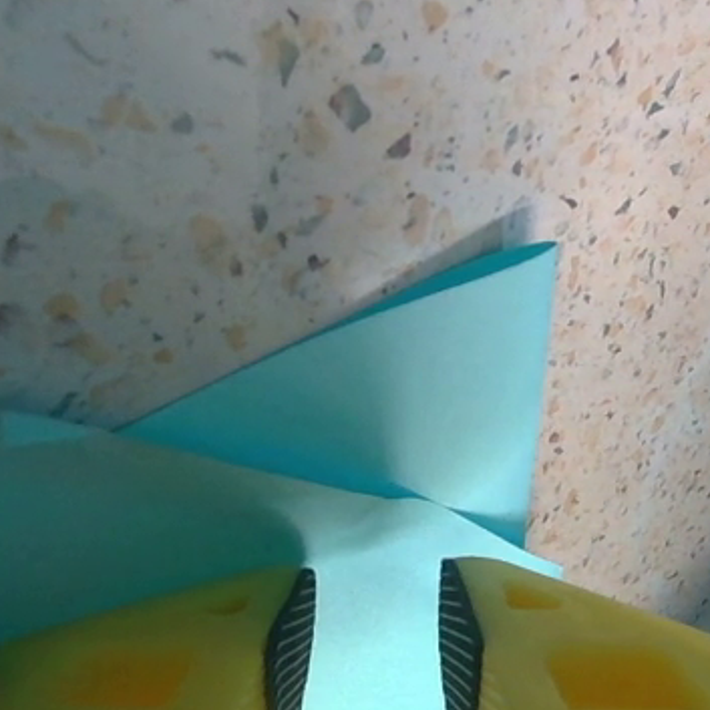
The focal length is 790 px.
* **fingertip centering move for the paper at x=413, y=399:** right by 0.5 centimeters, then up by 2.1 centimeters
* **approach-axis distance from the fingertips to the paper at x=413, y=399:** 0.9 centimeters
